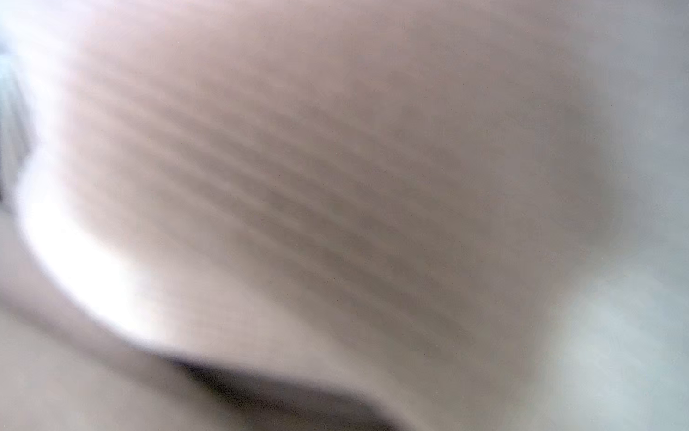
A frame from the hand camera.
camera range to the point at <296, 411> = 6.4 cm
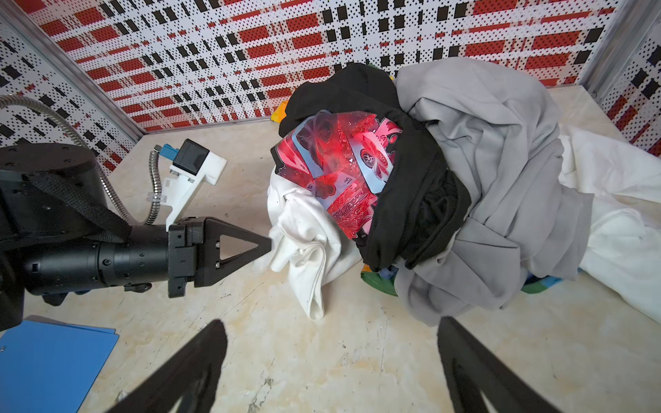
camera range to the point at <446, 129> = 25.0 cm
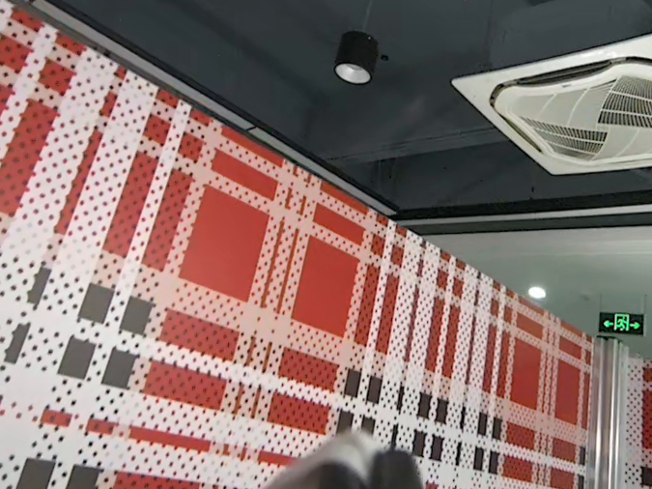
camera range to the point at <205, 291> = 52.0 cm
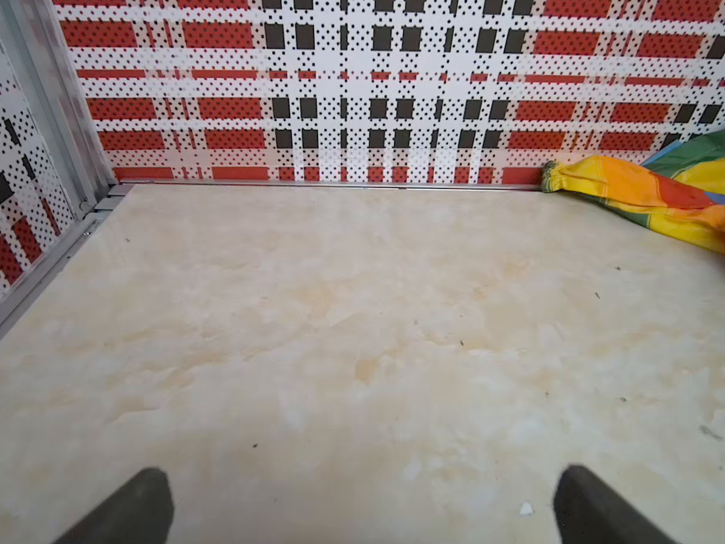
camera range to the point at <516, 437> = 23.2 cm
